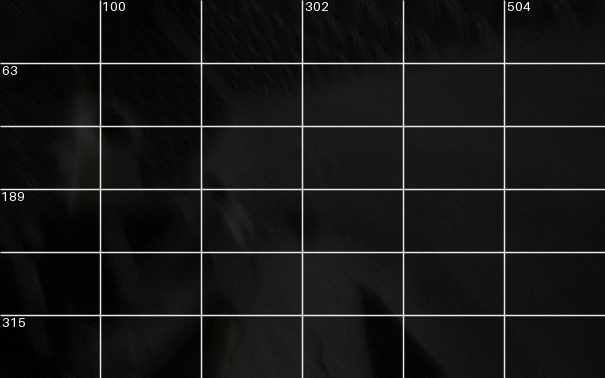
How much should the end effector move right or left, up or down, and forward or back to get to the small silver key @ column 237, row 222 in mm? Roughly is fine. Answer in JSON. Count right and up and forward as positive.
{"right_mm": -30, "up_mm": 13, "forward_mm": 40}
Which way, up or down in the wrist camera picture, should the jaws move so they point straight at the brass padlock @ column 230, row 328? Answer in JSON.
{"value": "down"}
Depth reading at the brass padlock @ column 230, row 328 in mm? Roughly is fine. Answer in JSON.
{"value_mm": 298}
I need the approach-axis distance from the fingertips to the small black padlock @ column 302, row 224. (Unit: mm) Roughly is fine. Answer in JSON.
{"value_mm": 203}
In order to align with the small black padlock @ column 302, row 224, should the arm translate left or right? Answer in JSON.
{"value": "right"}
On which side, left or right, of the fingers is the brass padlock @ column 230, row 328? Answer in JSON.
{"value": "left"}
